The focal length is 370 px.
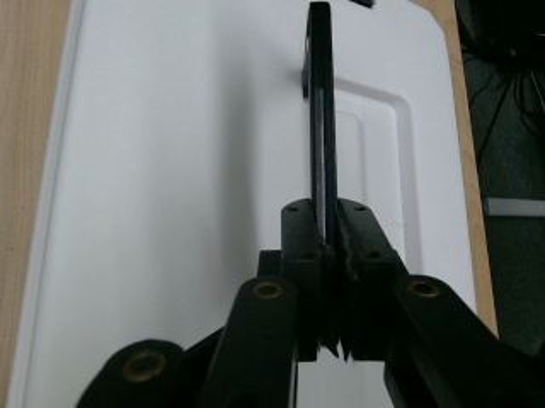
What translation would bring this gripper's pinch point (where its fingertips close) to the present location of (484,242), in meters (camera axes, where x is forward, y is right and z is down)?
(0.318, 0.240, 0.040)

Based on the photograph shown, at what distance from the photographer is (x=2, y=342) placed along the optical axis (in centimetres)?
25.2

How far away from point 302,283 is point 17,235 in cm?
25.7

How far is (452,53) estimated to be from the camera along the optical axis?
1.445 ft

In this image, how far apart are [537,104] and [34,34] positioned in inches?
70.63

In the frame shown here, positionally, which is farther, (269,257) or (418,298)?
(269,257)

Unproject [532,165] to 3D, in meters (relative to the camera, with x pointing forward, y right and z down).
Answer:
(1.445, 1.060, -0.156)

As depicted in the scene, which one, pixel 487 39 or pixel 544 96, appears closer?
pixel 487 39

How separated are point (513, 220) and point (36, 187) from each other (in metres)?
1.552

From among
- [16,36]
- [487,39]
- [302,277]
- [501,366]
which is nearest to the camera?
[501,366]

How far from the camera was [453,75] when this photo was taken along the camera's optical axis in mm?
441

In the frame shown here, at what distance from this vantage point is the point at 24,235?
0.263m

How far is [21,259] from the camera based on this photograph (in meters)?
0.261

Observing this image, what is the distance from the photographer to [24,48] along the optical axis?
0.277 metres

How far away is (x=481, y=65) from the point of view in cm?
138.5

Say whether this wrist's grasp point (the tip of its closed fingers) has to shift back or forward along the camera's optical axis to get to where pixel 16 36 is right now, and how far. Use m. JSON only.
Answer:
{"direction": "forward", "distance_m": 0.164}

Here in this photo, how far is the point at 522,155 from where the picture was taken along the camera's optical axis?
4.683 feet

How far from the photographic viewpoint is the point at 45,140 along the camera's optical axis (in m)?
0.275

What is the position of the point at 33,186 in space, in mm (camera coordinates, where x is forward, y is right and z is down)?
(269, -168, -13)

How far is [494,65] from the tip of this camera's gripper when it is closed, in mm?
1658

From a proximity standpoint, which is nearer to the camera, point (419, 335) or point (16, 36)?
point (419, 335)

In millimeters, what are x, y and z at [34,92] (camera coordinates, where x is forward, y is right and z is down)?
(276, -172, -81)

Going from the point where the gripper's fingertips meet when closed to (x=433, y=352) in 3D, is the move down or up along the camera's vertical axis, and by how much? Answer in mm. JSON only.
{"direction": "down", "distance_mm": 17}

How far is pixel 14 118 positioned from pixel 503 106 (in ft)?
5.309

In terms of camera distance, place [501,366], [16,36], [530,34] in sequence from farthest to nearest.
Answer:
[530,34] → [16,36] → [501,366]

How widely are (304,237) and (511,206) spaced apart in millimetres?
1542

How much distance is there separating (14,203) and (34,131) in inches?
2.08
